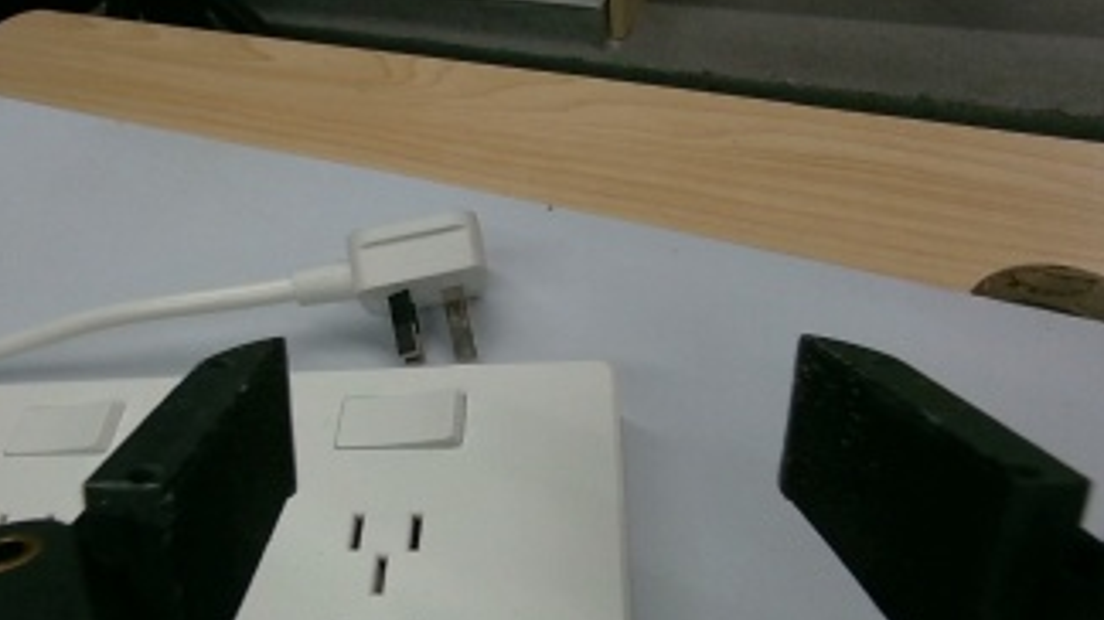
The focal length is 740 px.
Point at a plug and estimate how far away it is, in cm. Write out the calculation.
Position in the image: (417, 260)
Edges: (365, 305), (482, 282)
Span in pixels = sqrt((482 - 365)^2 + (305 - 282)^2) = 119 px
Real span: about 3.2 cm
Depth = focal length * real span / span in pixels = 740 * 3.2 / 119 = 19.9 cm
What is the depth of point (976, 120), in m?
1.11
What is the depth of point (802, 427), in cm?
10.1
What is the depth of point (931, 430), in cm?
7.5
